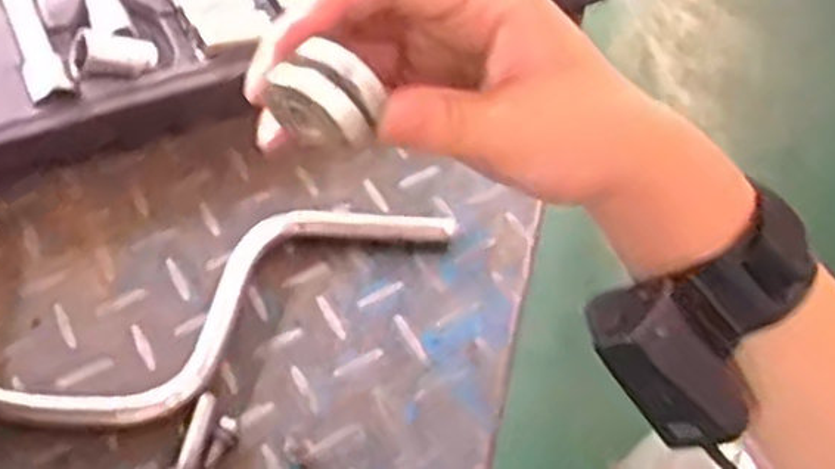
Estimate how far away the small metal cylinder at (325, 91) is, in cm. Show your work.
Edge pixels: (263, 94), (387, 94)
Physical size ≈ 3.7 cm
Size in pixels = 387 − 263 = 124 px
Focal length ≈ 1030 px
Depth = focal length × physical size ÷ size in pixels = 1030 × 3.7 ÷ 124 = 30.7 cm
